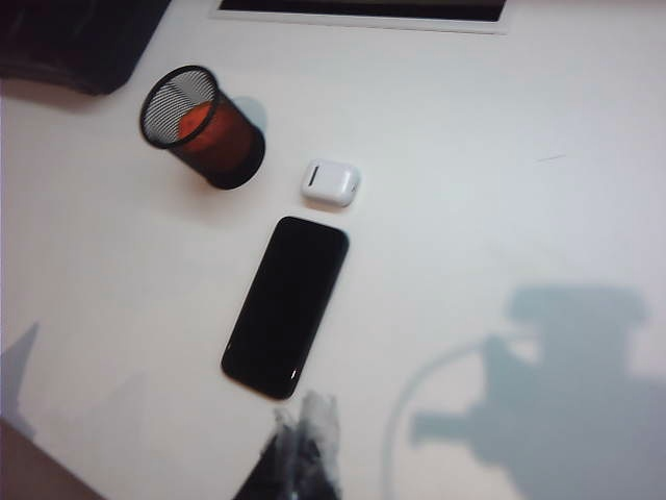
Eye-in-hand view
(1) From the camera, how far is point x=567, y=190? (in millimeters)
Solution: 394 mm.
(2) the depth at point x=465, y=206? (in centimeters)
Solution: 42.3 cm.
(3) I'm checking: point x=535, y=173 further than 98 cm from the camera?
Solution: No.
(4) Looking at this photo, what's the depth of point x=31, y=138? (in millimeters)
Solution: 712 mm.
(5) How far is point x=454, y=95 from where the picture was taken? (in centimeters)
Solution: 46.3 cm.
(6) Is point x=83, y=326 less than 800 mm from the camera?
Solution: Yes.
